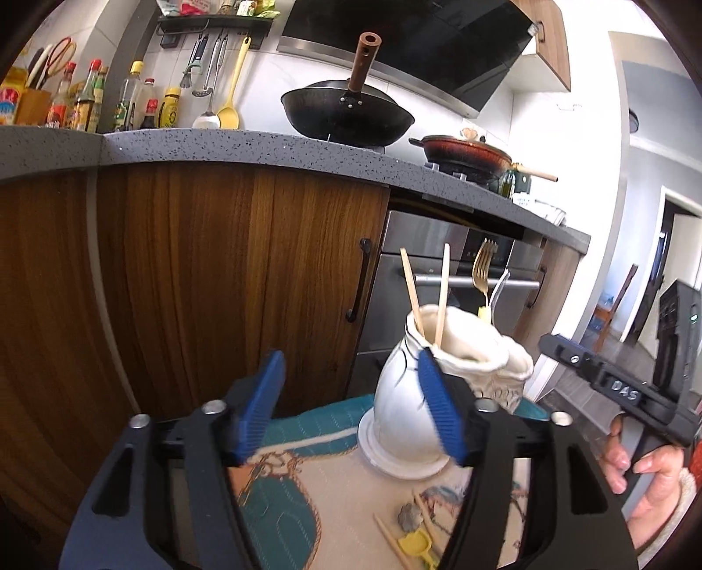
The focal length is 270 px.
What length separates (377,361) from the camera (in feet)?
1.877

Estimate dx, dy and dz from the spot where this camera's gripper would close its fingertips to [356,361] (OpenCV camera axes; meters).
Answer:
(0.019, 0.119, 0.418)

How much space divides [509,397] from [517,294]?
0.608 metres

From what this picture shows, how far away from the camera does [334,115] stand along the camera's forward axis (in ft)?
1.692

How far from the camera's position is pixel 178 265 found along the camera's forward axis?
339 mm

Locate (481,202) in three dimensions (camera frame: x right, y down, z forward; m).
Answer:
(0.262, -0.167, 0.465)

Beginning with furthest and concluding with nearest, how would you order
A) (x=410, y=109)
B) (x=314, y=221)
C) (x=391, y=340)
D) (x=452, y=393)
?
1. (x=410, y=109)
2. (x=391, y=340)
3. (x=314, y=221)
4. (x=452, y=393)

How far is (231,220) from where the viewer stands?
1.132 ft

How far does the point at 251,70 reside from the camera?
64.6cm

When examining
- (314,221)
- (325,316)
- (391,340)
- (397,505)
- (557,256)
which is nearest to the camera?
(397,505)

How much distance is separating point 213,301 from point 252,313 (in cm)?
6.8

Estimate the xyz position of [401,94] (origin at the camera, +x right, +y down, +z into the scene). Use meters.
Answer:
(0.216, -0.776, 0.867)

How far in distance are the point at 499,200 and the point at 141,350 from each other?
0.746 metres

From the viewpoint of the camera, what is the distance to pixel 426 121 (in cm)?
95.3

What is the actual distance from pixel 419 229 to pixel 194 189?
0.377 meters

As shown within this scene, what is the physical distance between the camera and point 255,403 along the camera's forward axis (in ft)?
0.261

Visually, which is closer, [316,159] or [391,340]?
[316,159]

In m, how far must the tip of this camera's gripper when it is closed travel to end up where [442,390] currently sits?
0.055

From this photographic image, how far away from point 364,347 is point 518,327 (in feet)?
2.015

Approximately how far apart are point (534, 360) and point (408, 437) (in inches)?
48.66

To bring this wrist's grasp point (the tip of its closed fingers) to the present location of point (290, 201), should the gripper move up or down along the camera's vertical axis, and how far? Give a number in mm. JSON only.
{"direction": "up", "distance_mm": 158}

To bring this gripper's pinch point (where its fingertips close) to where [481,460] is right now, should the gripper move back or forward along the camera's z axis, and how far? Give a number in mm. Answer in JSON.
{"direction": "back", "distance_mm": 77}

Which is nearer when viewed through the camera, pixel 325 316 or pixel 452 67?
pixel 325 316

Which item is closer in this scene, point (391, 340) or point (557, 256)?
point (391, 340)

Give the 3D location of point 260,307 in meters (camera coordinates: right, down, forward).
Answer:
(-0.140, 0.031, 0.418)

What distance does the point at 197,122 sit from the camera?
2.096 ft

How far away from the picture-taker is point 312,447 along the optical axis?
228 millimetres
